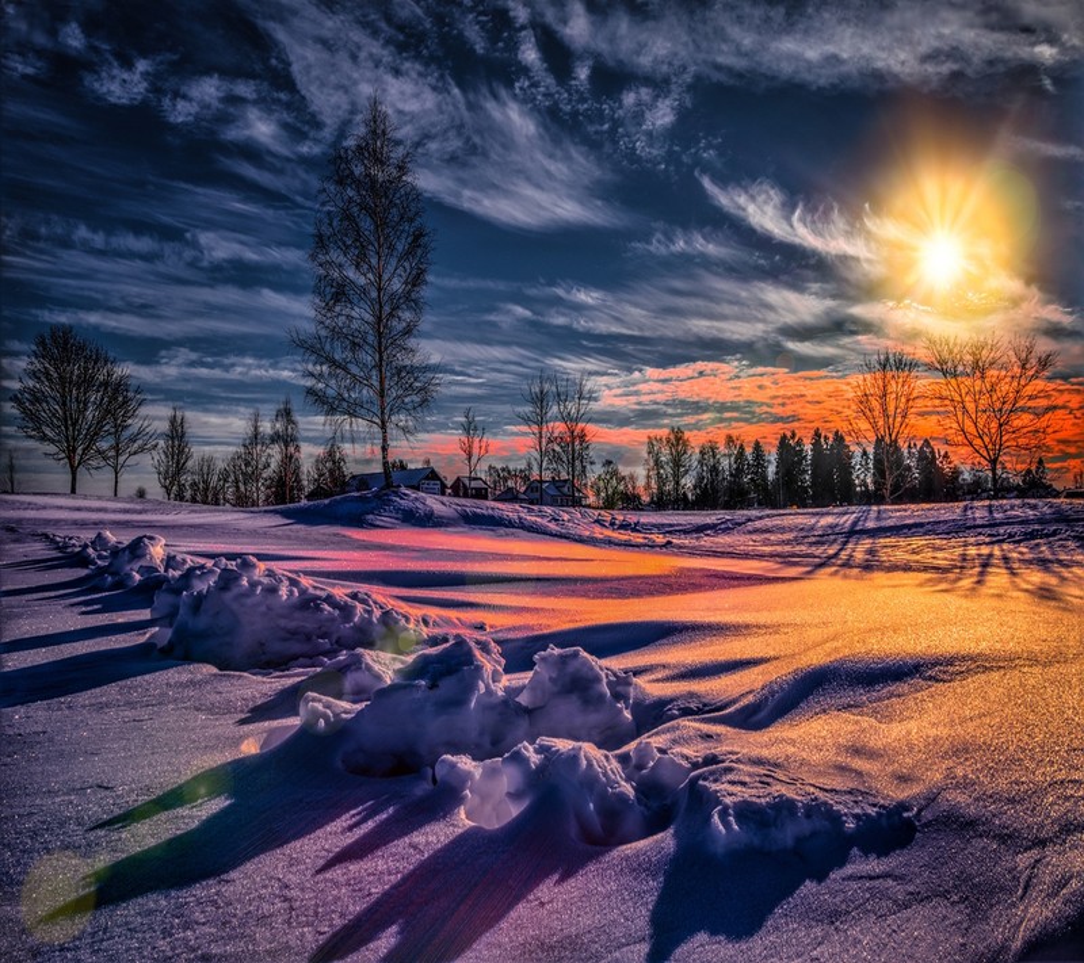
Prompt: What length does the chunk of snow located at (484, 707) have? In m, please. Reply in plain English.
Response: Around 1.03 meters, longest side.

